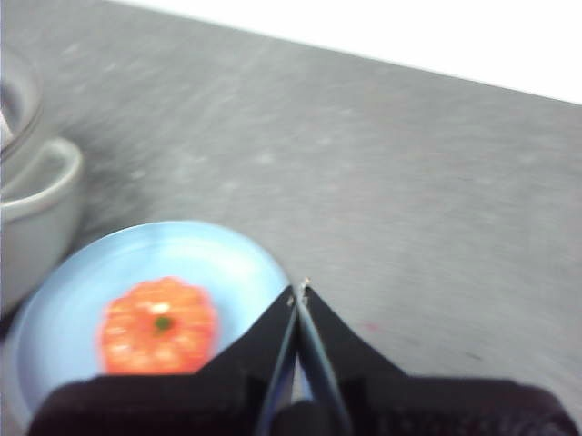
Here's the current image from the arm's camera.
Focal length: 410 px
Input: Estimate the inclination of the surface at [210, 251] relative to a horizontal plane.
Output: 33°
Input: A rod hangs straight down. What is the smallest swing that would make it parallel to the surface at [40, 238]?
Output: 4°
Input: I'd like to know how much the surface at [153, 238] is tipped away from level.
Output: 46°
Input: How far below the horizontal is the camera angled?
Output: 47°
